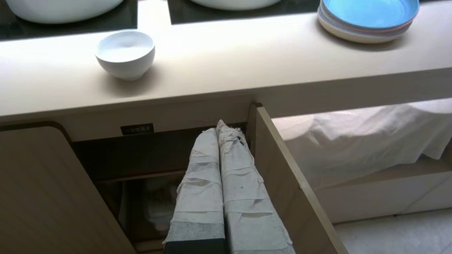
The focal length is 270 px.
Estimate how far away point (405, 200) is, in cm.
116.9
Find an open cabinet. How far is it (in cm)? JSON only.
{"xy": [137, 173], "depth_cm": 91.7}
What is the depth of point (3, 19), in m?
0.71
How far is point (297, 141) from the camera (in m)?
0.83
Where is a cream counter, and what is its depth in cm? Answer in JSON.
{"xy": [34, 83], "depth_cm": 53.6}
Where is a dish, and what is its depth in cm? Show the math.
Position in the image: (126, 52)
Endpoints: (95, 55), (154, 55)
Size in the image = 154 - 95 = 59 px
Actual size ≈ 11.1 cm
Depth = focal length × actual size / size in the image = 270 × 11.1 / 59 = 50.8 cm
